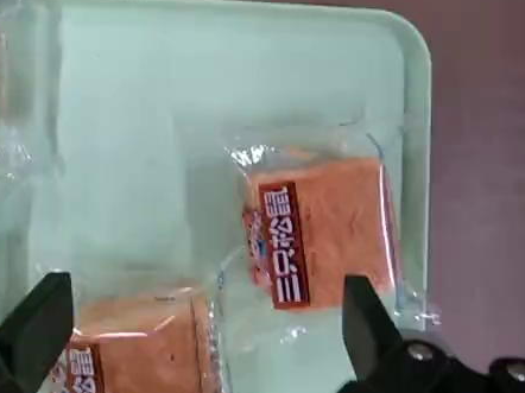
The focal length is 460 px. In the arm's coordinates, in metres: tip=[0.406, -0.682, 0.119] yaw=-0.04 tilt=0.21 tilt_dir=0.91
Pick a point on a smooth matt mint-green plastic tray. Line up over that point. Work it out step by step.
Smooth matt mint-green plastic tray: pixel (159, 73)
Going straight down, the gripper lands at: (200, 225)
Gap right in the image ≈ -0.024 m
Gap up in the image ≈ 0.090 m
Image right, in the arm's axes = (cos(yaw), sin(yaw)) = (cos(-0.04), sin(-0.04)) = (0.999, -0.040)
Image up, in the arm's axes = (-sin(yaw), cos(yaw)) = (0.040, 0.999)
Move = gap right · image right + gap up · image up = -0.024 · (0.999, -0.040) + 0.090 · (0.040, 0.999) = (-0.020, 0.091) m
New position = tip + move = (0.406, -0.682) + (-0.020, 0.091) = (0.386, -0.591) m
Length of the move = √((-0.020)² + 0.091²) = 0.093 m
Lined up before the move (within 0.02 m)? 0.093 ≥ 0.02, so no
